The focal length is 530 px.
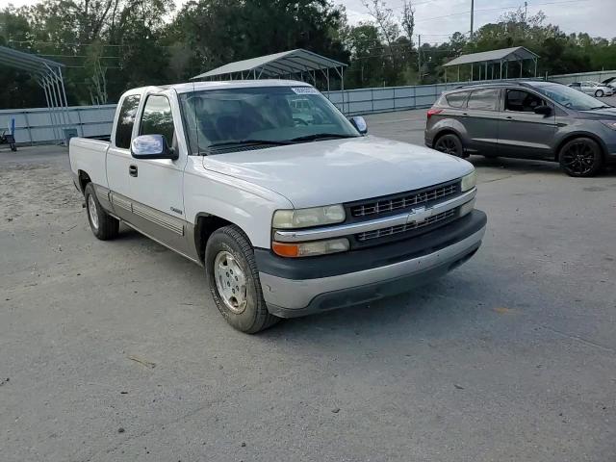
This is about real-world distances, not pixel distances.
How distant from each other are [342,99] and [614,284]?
30191 mm

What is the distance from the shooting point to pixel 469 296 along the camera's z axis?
4.42 m

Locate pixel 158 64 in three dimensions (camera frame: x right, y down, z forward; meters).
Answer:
(-14.73, -16.44, 51.72)

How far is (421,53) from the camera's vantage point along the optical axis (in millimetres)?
69062

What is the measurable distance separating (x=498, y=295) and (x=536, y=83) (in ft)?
23.7

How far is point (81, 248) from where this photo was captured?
21.6 feet

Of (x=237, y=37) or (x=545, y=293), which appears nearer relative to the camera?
(x=545, y=293)

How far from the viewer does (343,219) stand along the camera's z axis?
3373 millimetres

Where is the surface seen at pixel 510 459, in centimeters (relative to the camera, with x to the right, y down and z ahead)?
(98, 110, 253)

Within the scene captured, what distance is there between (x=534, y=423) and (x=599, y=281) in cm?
236

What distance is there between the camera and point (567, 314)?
402 cm

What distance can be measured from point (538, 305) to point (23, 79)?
47435mm

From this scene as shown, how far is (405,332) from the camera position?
3.86 metres

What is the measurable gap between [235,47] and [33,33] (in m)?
20.9

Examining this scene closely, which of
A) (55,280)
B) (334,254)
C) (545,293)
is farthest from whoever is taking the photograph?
(55,280)

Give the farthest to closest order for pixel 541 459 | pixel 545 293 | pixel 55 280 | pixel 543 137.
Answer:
1. pixel 543 137
2. pixel 55 280
3. pixel 545 293
4. pixel 541 459

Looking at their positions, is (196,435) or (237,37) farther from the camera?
(237,37)

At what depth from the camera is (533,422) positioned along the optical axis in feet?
9.15

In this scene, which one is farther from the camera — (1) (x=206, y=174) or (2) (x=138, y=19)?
(2) (x=138, y=19)

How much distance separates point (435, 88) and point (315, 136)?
38189mm

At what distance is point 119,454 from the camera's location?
8.94 feet

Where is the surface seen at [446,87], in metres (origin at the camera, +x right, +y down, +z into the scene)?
(10.40, -10.84, 39.56)

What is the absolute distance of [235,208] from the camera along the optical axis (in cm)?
367
